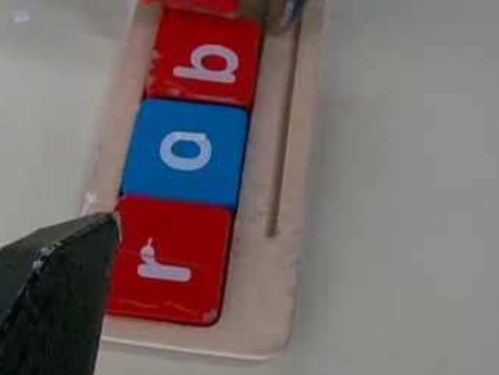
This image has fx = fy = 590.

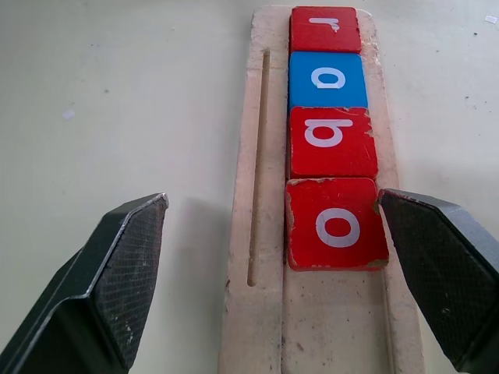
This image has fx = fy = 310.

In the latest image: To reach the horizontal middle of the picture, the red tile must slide left.
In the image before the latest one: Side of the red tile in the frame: left.
